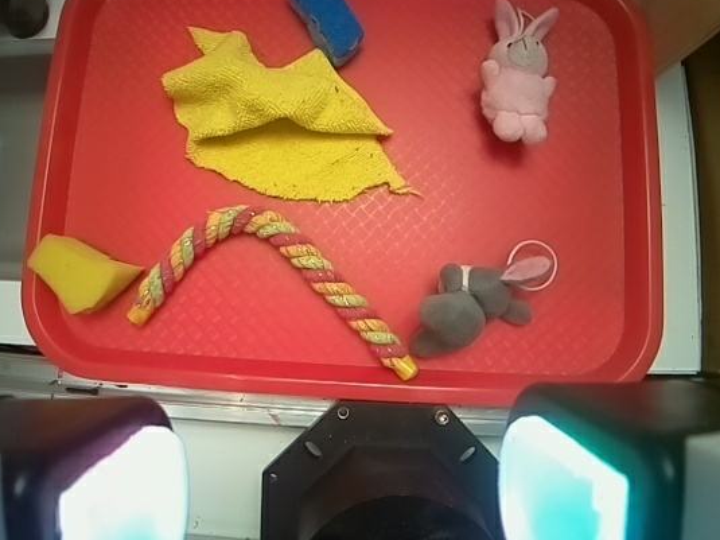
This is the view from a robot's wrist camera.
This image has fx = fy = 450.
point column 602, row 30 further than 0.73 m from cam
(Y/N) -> N
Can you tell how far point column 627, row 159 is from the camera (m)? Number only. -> 0.303
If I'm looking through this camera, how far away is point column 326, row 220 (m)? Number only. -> 0.290
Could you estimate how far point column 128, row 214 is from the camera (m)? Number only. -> 0.283
